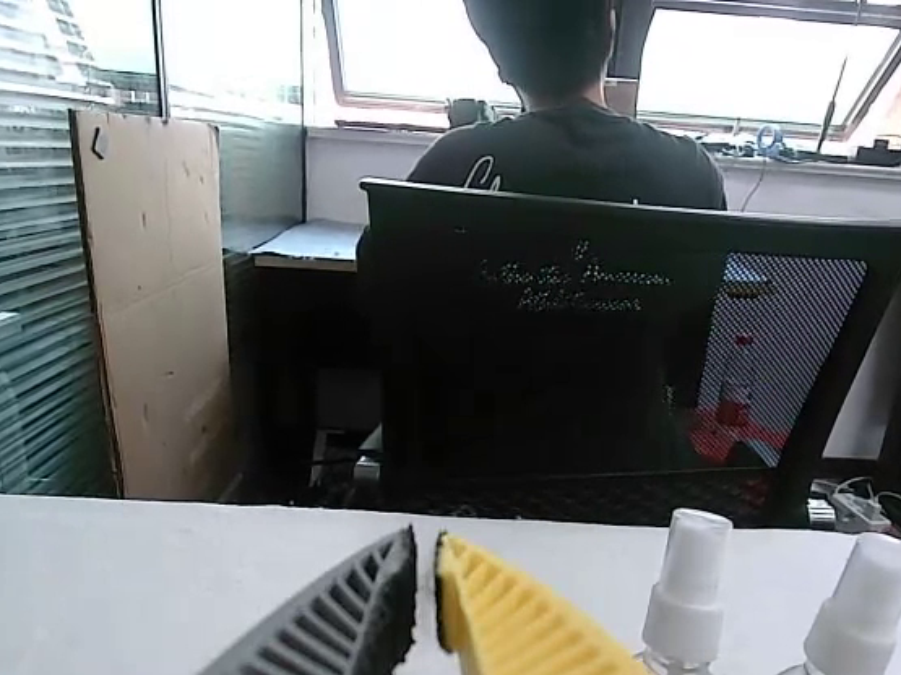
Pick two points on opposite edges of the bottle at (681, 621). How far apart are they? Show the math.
Real size ≈ 2.2 cm
Edge pixels: (645, 621), (721, 622)
Size in the image = sqrt((721 - 645)^2 + (622 - 621)^2) = 76 px
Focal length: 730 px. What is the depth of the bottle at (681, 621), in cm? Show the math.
Depth = focal length * real size / size in the image = 730 * 2.2 / 76 = 21.1 cm
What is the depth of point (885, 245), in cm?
61.4
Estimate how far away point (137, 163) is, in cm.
105.5
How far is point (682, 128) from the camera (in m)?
2.252
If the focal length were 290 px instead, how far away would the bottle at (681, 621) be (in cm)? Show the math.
Depth = focal length * real size / size in the image = 290 * 2.2 / 76 = 8.4 cm
